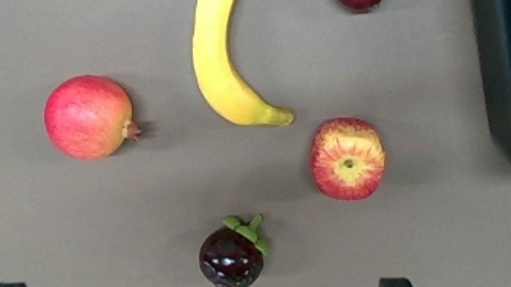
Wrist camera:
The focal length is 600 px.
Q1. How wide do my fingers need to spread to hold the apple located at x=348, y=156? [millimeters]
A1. 65 mm.

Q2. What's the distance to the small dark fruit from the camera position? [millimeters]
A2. 545 mm.

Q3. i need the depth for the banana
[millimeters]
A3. 536 mm.

